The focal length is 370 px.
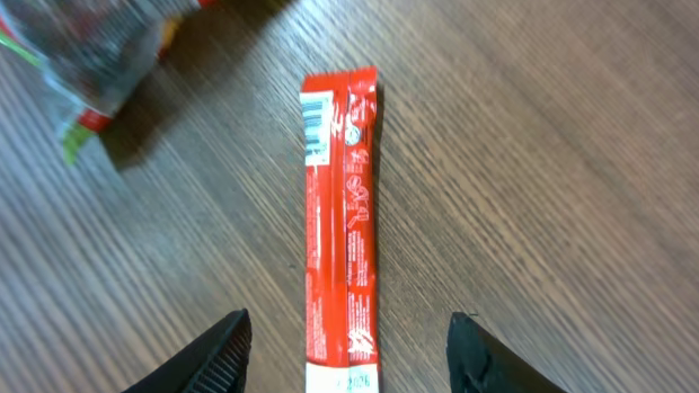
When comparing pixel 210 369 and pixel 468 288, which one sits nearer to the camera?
pixel 210 369

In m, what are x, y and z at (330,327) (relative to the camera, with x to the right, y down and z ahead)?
(-0.008, 0.054, 0.151)

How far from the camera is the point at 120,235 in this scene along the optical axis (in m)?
0.17

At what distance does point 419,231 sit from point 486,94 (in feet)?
0.21

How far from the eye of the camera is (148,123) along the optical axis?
0.17m

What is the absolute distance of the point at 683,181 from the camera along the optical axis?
0.14 metres

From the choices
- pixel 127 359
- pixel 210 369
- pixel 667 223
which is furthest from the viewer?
pixel 127 359

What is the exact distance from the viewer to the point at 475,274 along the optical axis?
0.501 feet

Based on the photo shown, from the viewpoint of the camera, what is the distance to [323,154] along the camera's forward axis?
0.15m

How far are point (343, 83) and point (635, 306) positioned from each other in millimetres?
149

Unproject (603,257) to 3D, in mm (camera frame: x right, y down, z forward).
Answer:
(103, 25, 147)

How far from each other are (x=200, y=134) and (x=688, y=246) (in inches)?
8.31

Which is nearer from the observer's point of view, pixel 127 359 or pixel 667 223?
pixel 667 223

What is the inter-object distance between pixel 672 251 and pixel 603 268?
26mm

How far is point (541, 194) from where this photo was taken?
0.15m

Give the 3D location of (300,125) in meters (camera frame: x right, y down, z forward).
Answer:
(-0.022, -0.032, 0.165)

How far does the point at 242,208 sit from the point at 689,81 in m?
0.19

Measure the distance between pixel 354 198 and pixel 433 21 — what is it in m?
0.09

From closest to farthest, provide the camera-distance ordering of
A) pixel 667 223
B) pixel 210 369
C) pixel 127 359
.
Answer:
pixel 210 369 → pixel 667 223 → pixel 127 359

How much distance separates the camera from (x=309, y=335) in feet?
0.51

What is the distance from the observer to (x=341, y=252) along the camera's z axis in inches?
5.93

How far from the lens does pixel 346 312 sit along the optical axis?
0.494ft

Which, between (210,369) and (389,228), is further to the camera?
(389,228)
